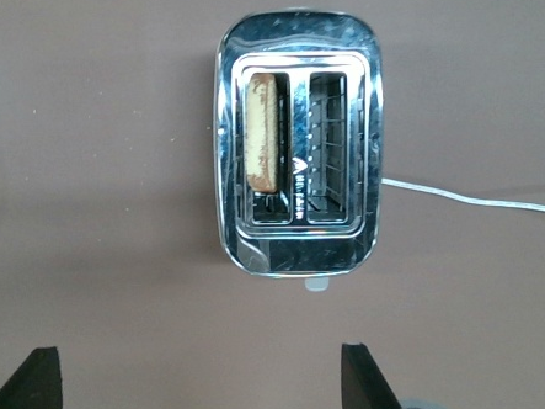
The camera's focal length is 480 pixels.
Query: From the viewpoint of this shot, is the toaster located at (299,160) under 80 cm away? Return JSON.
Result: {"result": true}
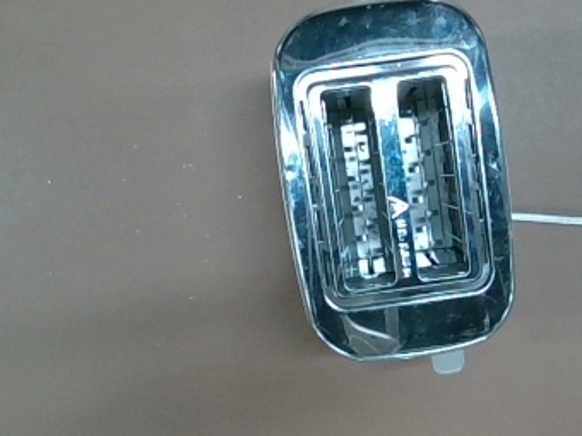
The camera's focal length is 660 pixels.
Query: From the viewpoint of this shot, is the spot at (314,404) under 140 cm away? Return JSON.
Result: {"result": true}
